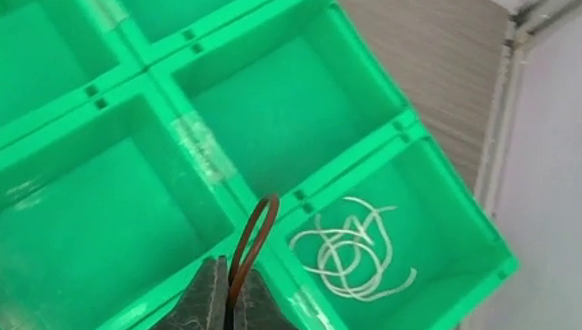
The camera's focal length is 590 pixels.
what depth is pixel (97, 112) at
[A] 27.5 inches
[B] 3.0 inches
[C] 13.2 inches
[D] 6.3 inches
[C] 13.2 inches
which of pixel (228, 7) and pixel (523, 323) does the camera see from farther away
[A] pixel (523, 323)
[B] pixel (228, 7)
[A] pixel (523, 323)
From where the camera sits, does pixel (394, 191) lie nearer than pixel (4, 217)?
[A] Yes
[B] No
[B] No
how far away is pixel (394, 191) from pixel (97, 112)
[A] 5.2 inches
[B] 2.8 inches
[C] 17.8 inches
[D] 9.6 inches
[D] 9.6 inches
What is the distance between the camera and pixel (27, 88)?
[A] 30.5 inches
[B] 15.7 inches
[C] 8.1 inches
[B] 15.7 inches
